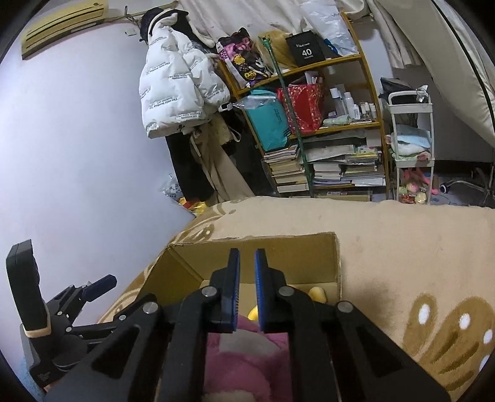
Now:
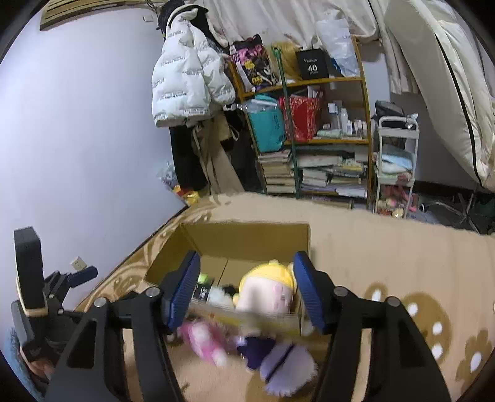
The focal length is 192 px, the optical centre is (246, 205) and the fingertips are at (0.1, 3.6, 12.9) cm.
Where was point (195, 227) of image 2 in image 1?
[188, 249]
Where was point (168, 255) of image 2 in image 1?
[157, 285]
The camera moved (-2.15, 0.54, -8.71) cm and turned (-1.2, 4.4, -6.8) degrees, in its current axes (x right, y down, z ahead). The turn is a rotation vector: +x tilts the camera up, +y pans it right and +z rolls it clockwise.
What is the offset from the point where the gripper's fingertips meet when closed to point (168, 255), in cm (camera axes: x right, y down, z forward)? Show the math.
In image 1: (157, 285)
Lens distortion: too large to triangulate
Estimated depth ≈ 32.1 cm
Right of the camera ≈ -14.4 cm
Down from the camera ≈ 9.3 cm
Offset = (right, down, depth) - fingertips = (-14.4, 9.3, 32.1) - (0.1, 3.6, 12.9) = (-14.5, 5.7, 19.2) cm
If I closed now, would that point be between the fingertips? no
